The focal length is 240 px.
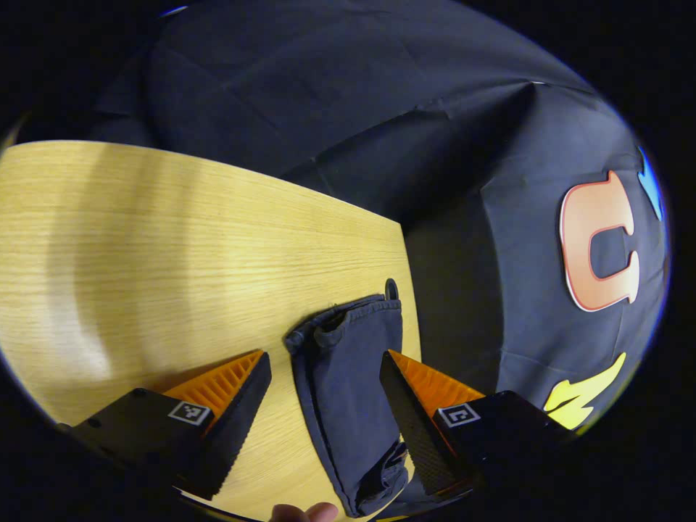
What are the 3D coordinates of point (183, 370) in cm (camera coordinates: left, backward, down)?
(9.4, -9.5, 7.3)

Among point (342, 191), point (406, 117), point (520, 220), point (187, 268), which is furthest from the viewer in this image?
point (342, 191)

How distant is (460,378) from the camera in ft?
1.279

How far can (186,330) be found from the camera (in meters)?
0.106

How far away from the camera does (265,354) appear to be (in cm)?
13.4

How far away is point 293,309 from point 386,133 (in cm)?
47.7

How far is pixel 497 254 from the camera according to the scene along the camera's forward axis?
350mm

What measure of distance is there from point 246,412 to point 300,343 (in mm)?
86

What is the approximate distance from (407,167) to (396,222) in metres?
0.147

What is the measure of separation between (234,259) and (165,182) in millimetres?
79

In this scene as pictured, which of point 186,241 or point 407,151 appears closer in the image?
point 186,241

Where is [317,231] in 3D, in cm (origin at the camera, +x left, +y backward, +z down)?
(3.2, -23.6, -3.4)

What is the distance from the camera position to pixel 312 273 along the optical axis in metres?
0.216

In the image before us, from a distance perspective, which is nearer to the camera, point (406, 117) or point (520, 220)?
point (520, 220)

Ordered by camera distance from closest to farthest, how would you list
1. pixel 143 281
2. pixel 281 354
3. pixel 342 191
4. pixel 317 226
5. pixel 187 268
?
1. pixel 143 281
2. pixel 187 268
3. pixel 281 354
4. pixel 317 226
5. pixel 342 191

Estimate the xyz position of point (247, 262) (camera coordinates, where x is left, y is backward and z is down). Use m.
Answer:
(0.072, -0.157, 0.001)

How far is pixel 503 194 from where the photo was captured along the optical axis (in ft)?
1.114

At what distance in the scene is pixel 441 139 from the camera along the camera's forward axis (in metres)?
0.409

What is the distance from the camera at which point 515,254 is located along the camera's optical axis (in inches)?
13.16

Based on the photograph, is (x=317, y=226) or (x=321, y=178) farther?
(x=321, y=178)

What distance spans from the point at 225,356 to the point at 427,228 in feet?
1.410

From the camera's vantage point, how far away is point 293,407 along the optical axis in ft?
0.514

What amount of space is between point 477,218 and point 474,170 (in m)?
0.110
